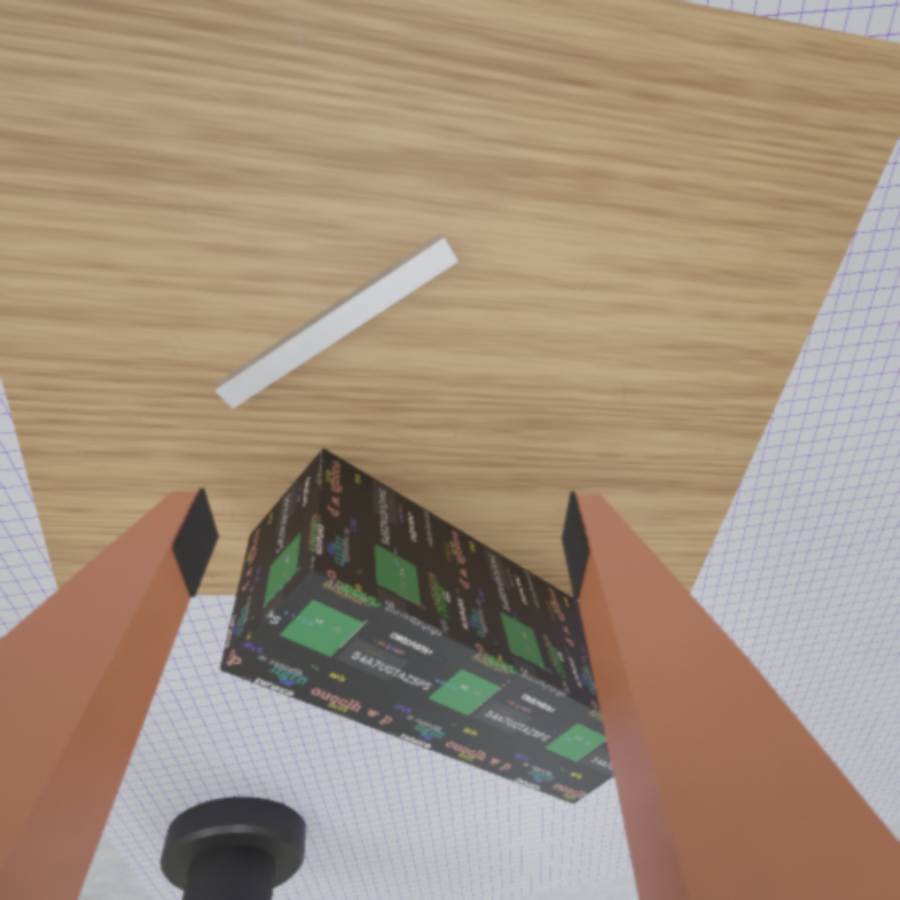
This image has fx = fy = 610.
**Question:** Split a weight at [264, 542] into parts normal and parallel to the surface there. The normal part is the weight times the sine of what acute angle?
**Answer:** ~0°

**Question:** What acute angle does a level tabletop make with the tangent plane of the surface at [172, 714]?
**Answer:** ~0°

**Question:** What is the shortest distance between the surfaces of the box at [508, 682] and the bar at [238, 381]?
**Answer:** ~1.5 inches

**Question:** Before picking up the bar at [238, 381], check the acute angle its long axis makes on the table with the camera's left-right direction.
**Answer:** ~31°

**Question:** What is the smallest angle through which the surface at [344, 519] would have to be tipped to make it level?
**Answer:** ~90°

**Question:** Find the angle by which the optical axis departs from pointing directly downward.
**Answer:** ~33°

